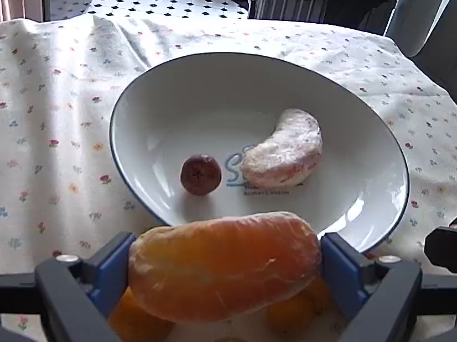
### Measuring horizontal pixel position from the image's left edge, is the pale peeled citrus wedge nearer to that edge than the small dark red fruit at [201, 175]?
no

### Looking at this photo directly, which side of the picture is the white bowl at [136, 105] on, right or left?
left

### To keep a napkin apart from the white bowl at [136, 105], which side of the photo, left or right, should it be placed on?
right

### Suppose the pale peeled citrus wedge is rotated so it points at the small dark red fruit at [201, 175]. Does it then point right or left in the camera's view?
left

